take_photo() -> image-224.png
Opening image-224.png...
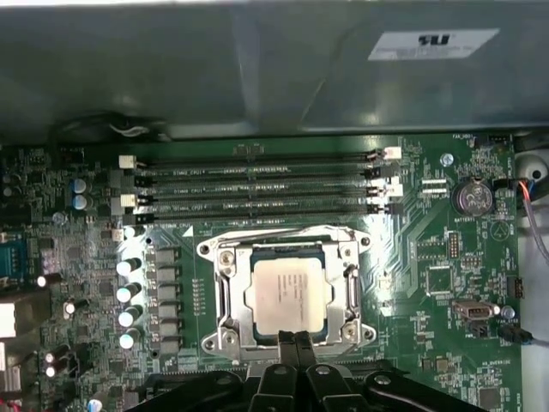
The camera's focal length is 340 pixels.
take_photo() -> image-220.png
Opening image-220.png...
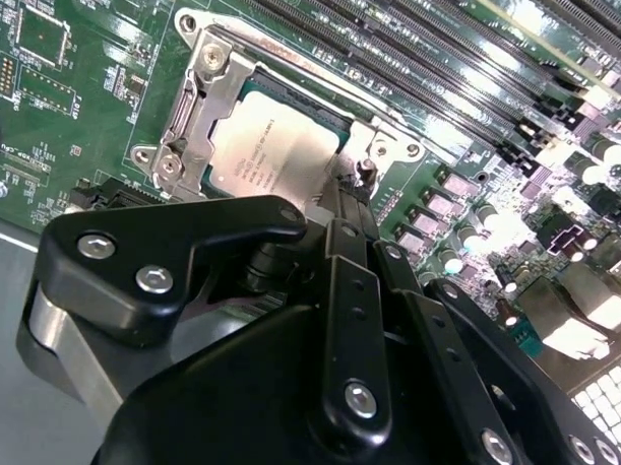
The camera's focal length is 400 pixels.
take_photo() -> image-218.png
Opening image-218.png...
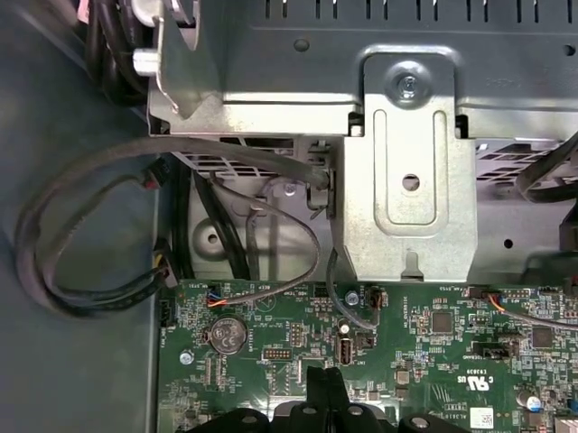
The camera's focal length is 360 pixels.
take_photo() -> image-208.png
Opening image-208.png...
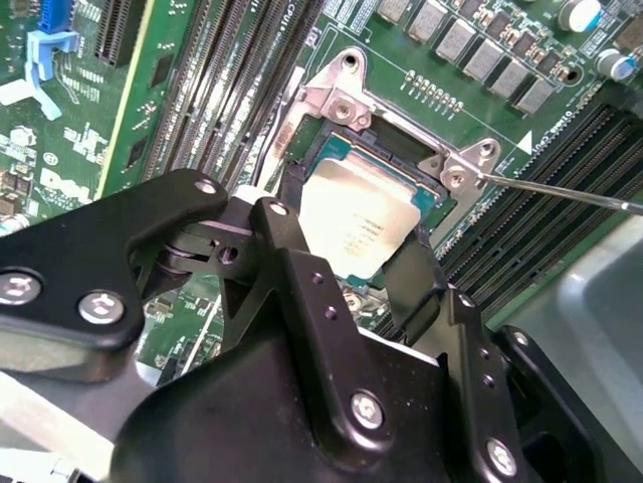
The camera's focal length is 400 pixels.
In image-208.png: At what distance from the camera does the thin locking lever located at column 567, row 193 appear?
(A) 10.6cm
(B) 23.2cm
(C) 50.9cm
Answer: (A) 10.6cm
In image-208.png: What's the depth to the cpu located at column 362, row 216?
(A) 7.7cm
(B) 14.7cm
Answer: (B) 14.7cm
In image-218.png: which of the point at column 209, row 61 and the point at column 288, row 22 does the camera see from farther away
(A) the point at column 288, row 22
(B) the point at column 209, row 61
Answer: (A) the point at column 288, row 22
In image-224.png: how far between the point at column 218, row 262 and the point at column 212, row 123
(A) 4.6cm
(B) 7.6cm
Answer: (B) 7.6cm
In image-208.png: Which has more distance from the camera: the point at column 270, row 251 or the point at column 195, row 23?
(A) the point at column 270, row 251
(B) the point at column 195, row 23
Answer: (B) the point at column 195, row 23
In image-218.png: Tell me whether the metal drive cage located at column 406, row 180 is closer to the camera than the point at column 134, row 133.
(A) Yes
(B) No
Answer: (A) Yes
